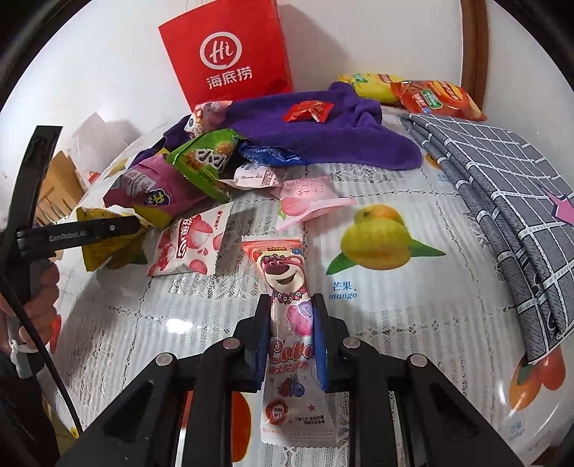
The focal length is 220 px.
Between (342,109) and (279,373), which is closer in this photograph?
(279,373)

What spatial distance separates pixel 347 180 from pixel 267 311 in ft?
0.48

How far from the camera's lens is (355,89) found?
1.071 feet

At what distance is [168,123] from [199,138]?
510mm

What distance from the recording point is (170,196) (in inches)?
6.68

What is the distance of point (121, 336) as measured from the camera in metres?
0.13

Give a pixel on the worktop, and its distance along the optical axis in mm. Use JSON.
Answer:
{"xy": [394, 323], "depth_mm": 110}

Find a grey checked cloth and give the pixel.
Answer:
[502,172]

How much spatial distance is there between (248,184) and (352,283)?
10.9 cm

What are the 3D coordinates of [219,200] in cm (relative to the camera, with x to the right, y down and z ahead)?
(-6.7, -4.1, 19.8)

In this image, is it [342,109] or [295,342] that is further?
[342,109]

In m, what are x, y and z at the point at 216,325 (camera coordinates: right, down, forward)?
(-0.046, 0.050, 0.125)

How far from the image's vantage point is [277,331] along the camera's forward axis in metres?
0.10

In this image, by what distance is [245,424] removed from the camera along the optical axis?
0.09 m

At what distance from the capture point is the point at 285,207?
0.503ft

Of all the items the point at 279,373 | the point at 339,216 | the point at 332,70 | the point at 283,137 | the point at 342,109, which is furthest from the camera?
the point at 332,70

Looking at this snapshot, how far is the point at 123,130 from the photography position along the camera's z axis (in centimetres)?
50.6

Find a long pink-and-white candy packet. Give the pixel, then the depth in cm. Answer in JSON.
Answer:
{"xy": [287, 287], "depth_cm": 11.6}

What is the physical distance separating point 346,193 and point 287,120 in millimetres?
195

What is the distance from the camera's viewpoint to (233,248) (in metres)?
0.16
